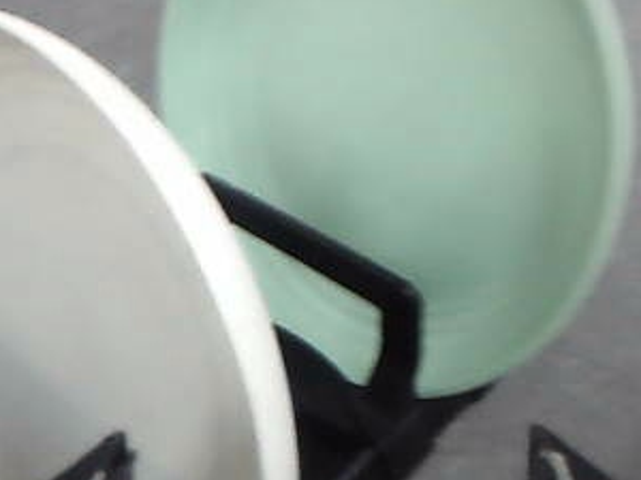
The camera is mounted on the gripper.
**I'm trying to figure out if the white plate @ (x=28, y=338) or point (x=223, y=455) is closer to the camera. Which?**
point (x=223, y=455)

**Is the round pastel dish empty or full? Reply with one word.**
Empty

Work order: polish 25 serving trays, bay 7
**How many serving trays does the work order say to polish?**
25 serving trays

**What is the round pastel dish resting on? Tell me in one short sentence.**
It is resting on a grey surface.

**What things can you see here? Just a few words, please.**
green dish, white round dish, black gripper parts, grey surface

